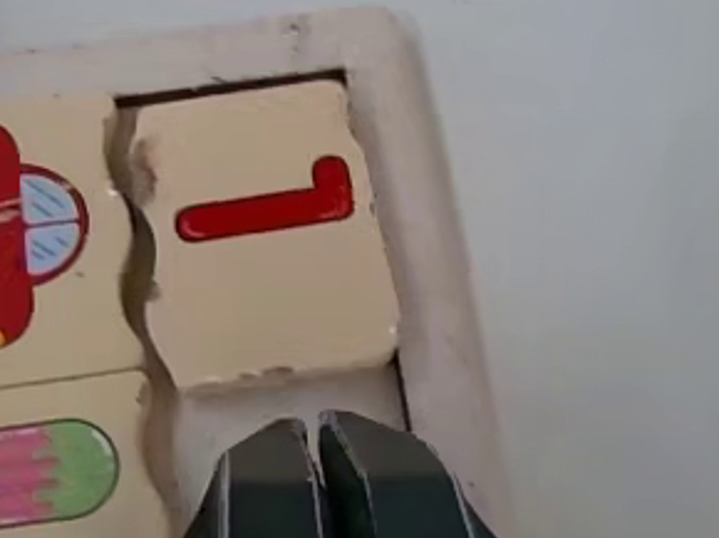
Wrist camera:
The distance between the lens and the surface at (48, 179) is 11.5cm.
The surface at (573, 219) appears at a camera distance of 12.5cm.
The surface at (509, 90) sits 13.1cm from the camera.
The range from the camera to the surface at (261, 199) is 11.7cm.
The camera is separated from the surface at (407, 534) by 7.4cm.
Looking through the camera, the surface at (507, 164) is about 12.7cm away.
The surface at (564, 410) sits 11.6cm from the camera.
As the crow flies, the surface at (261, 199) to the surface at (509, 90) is 3.6cm.
